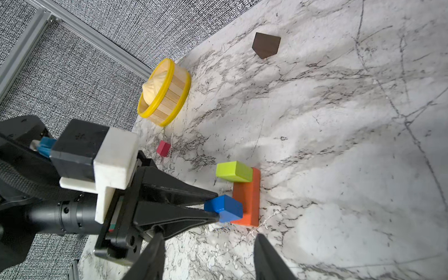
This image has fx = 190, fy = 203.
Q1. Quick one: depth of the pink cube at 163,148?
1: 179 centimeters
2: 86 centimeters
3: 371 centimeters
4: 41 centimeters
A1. 4

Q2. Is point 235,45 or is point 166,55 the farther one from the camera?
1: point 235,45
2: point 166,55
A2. 2

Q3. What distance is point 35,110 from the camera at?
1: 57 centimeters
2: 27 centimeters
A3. 1

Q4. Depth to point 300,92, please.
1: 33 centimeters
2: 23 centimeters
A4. 2

